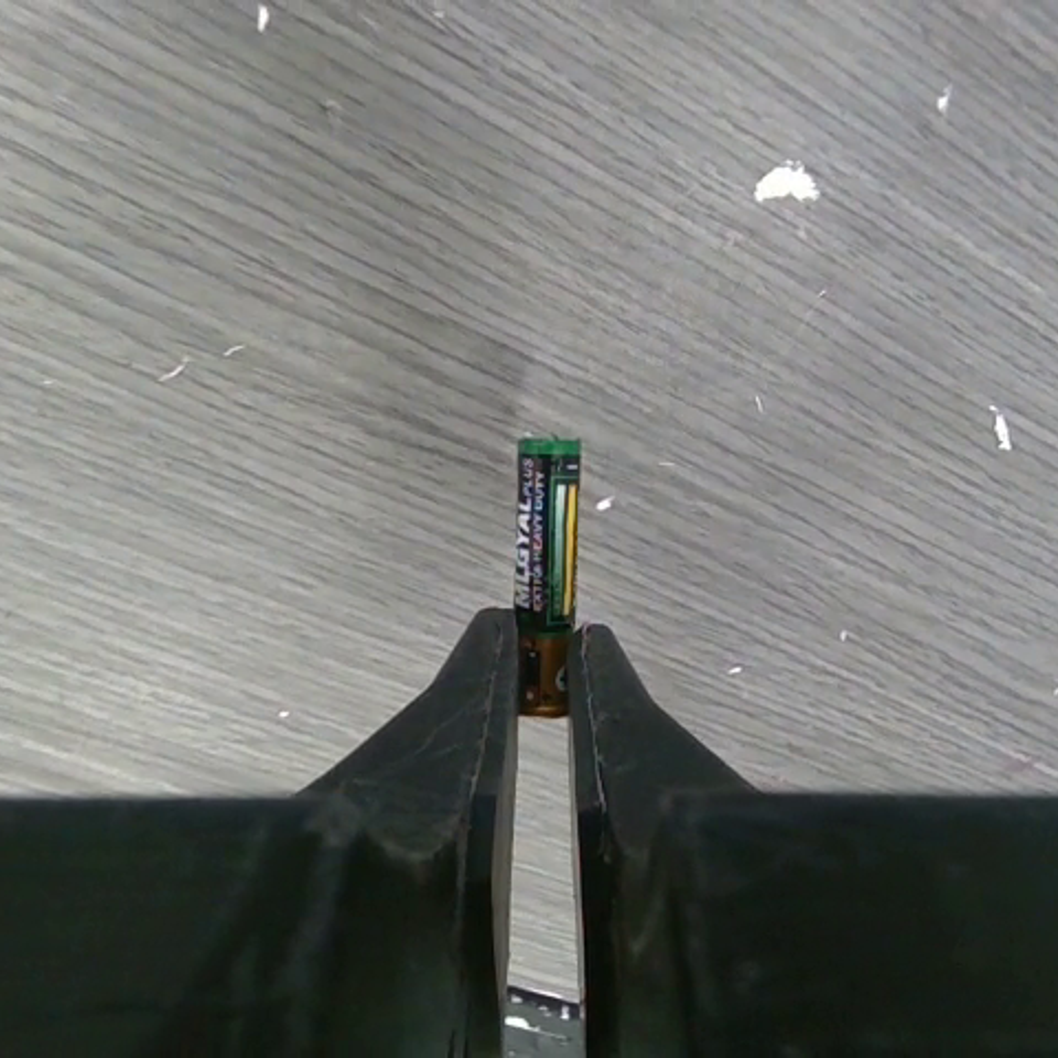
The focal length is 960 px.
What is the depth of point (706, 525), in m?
0.182
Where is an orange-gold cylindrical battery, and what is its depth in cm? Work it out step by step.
Location: (549, 452)
Opposite edges: (541, 714), (550, 437)
Span in the image = √((550 − 541)² + (714 − 437)²) = 277 px
Real span ≈ 4.1 cm
Depth = focal length × real span ÷ span in the image = 960 × 4.1 ÷ 277 = 14.2 cm
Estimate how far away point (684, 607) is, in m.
0.190
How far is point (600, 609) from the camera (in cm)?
18.8
